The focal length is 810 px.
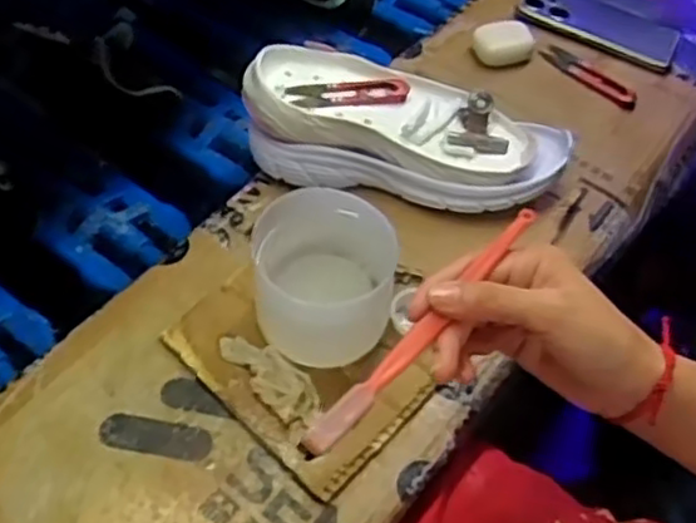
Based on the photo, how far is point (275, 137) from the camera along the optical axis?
2.027 ft

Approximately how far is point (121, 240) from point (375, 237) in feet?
0.76

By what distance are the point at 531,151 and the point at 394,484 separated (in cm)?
27.6

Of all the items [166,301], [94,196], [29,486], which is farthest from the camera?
[94,196]

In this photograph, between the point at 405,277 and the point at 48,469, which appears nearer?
the point at 48,469

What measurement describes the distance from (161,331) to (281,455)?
4.94 inches

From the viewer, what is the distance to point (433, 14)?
2.825ft

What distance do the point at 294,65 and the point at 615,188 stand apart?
0.29m

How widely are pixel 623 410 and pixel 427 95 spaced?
1.065 ft

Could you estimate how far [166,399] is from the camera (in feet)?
1.80

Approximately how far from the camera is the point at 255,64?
1.998 ft

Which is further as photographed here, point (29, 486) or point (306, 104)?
point (306, 104)

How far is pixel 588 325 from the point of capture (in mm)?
391

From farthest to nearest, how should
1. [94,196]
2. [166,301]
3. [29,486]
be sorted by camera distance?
[94,196] > [166,301] > [29,486]

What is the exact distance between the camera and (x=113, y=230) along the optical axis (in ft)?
2.19

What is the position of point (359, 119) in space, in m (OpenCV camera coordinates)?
(0.009, -0.109, 0.610)

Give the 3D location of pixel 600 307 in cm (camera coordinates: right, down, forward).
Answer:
(12.5, 2.2, 40.0)

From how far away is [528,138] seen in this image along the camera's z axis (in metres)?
0.64

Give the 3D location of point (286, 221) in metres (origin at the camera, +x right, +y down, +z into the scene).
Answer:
(-0.041, -0.028, 0.539)

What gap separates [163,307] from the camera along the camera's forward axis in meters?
0.59

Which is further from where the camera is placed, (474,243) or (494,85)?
(494,85)

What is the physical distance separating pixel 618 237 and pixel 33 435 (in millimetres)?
468

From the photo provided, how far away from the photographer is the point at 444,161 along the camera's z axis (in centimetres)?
61.2
